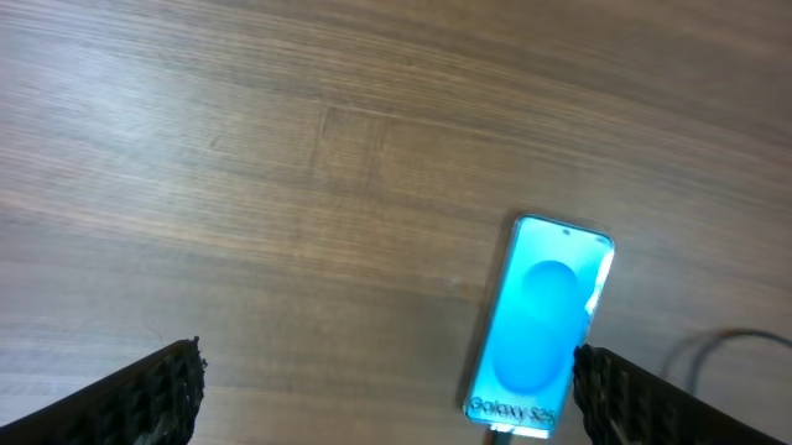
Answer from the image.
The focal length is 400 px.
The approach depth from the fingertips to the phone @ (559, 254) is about 15.9 cm.
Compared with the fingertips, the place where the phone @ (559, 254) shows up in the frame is higher.
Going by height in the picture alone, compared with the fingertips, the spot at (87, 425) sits lower.
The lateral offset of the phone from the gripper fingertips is 10.9 cm to the right.
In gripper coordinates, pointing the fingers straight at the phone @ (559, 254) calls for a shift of 10.9 cm to the right and 6.2 cm down.
